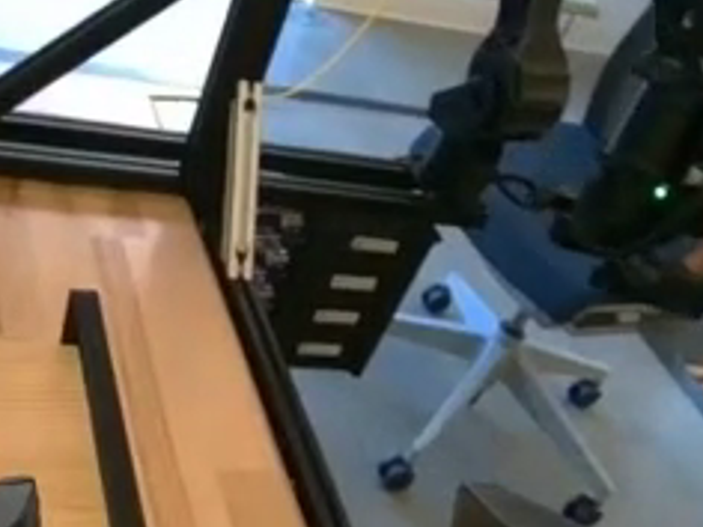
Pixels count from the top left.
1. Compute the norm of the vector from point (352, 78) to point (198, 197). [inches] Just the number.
106.1
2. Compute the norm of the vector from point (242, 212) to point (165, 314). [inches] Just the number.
4.6
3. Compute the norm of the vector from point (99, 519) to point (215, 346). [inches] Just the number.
13.8
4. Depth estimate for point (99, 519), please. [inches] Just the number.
13.4
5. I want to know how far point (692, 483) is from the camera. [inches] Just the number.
92.3
